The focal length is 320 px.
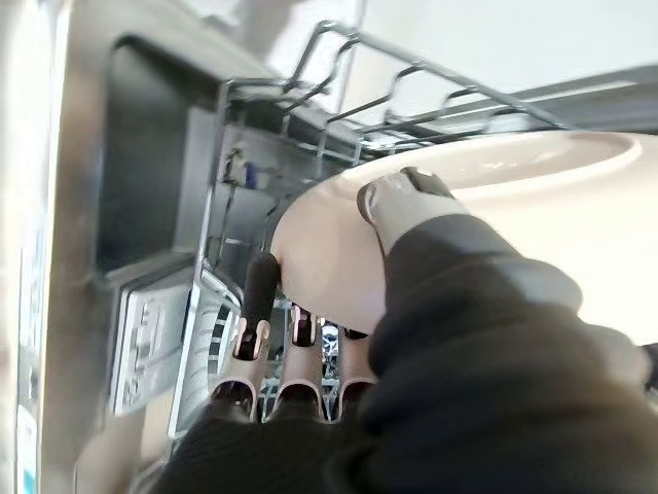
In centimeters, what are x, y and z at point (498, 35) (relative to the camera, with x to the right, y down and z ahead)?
(16.6, -21.0, 30.5)

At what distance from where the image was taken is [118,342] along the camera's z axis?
0.822ft

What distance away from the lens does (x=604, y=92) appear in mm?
234

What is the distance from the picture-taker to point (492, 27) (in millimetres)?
310

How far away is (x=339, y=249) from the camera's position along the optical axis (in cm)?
11.4

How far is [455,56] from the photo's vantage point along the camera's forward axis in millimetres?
349

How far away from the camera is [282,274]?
5.13 inches

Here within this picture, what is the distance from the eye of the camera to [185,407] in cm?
29.4

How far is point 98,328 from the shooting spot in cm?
23.6

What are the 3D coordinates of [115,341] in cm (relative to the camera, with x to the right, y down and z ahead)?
(-16.8, 7.0, 25.6)

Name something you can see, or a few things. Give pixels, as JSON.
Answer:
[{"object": "plate", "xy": [576, 221]}]
